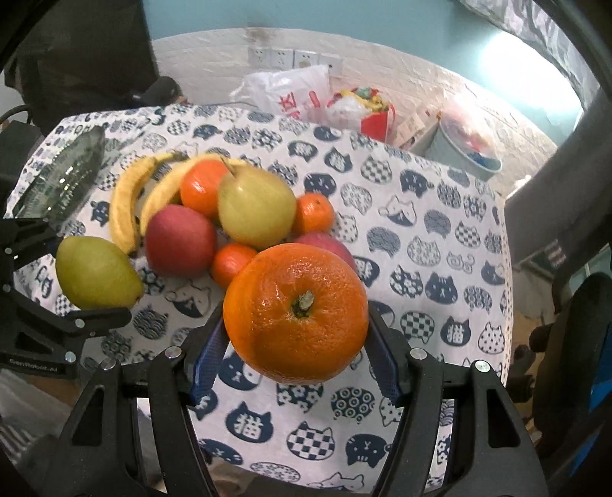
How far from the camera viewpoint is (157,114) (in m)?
0.32

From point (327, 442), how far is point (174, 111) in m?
0.49

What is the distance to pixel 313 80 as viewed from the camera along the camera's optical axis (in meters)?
0.61

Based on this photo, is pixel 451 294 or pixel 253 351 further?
pixel 451 294

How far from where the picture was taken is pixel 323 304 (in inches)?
3.09

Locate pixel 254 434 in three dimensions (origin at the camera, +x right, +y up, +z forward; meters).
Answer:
(-0.033, -0.151, 0.144)

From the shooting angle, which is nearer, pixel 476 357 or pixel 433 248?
pixel 476 357

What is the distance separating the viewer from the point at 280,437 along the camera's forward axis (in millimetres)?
146

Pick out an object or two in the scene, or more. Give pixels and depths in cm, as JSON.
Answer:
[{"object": "orange", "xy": [297, 314], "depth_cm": 7.6}]

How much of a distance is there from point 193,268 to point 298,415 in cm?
15.9

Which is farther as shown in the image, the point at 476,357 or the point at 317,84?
the point at 317,84

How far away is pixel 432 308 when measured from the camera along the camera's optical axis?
0.21 metres

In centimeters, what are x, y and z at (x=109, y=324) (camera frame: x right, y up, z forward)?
(-13.2, -5.4, 12.2)

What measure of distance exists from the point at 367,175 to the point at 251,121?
0.18 m

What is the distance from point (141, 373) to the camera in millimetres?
60

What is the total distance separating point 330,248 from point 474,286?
0.19 metres

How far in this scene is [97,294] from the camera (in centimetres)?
11.8

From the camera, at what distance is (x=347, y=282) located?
0.09 meters
